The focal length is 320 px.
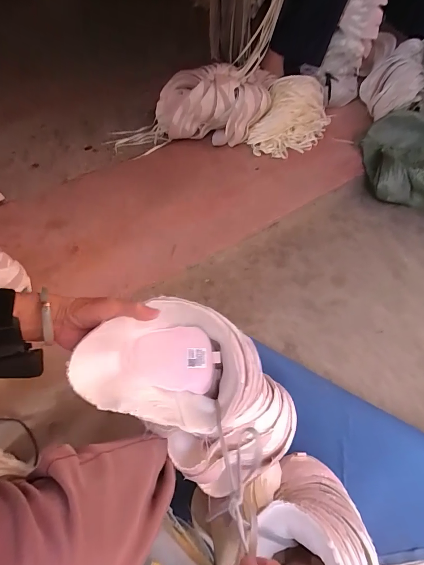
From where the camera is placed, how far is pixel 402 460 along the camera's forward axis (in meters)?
0.604

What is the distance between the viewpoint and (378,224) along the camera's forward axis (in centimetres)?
98.2

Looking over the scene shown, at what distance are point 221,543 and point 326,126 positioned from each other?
137.1 centimetres

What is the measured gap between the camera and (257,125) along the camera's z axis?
1157mm

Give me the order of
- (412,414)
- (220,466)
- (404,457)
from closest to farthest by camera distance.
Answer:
1. (220,466)
2. (404,457)
3. (412,414)

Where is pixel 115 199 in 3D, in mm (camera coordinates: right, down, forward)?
(-313, -270, 1035)

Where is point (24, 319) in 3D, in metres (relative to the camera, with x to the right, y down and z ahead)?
(-0.202, 0.039, 0.343)

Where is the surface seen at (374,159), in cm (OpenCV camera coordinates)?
(56.1, -42.4, 109.4)

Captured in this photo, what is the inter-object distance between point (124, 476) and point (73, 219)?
81.5 centimetres

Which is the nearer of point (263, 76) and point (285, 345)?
point (285, 345)

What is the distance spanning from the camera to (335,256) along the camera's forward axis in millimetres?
914

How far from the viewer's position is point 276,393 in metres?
0.507

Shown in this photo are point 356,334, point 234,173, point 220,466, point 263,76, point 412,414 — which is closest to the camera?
point 220,466

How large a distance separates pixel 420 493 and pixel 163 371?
1.786 feet

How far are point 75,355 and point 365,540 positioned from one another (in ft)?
1.393

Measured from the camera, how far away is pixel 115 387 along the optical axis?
14.45 inches

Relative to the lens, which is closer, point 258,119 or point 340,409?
point 340,409

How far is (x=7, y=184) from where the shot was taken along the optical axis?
1.115m

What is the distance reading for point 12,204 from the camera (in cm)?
94.7

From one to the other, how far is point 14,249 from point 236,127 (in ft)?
2.743

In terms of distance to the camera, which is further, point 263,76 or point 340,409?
point 263,76

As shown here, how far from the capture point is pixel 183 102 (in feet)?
3.561

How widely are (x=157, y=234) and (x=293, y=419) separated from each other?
612 millimetres
